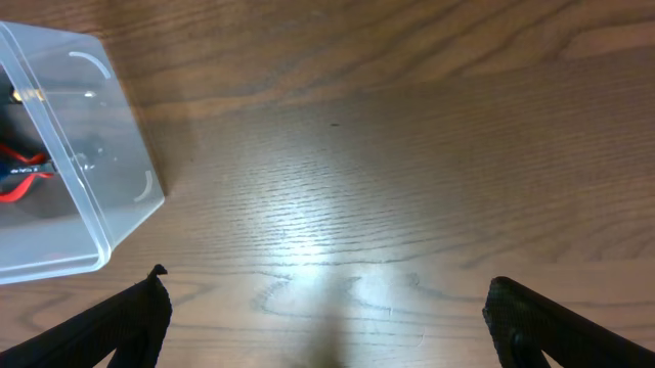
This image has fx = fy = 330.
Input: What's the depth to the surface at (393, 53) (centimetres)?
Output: About 25.7 centimetres.
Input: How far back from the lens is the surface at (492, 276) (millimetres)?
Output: About 315 millimetres.
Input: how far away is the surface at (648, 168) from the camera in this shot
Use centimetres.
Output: About 26.0 centimetres.
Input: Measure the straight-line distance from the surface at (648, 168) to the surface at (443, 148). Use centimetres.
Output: About 15.8 centimetres.
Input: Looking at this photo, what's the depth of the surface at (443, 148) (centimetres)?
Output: About 27.8 centimetres.
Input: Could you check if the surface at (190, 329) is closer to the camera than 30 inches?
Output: Yes.
